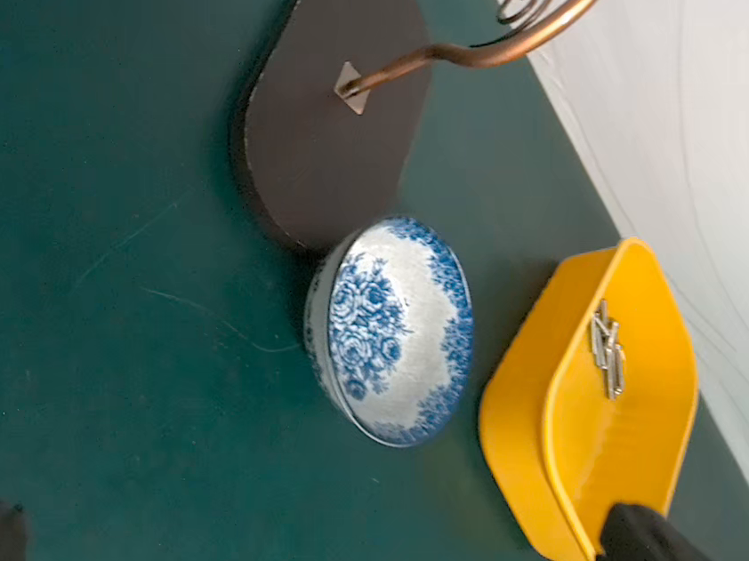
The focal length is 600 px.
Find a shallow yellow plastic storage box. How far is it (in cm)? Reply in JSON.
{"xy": [582, 452], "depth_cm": 49.9}
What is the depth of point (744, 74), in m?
0.50
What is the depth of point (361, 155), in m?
0.38
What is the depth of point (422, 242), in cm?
35.1
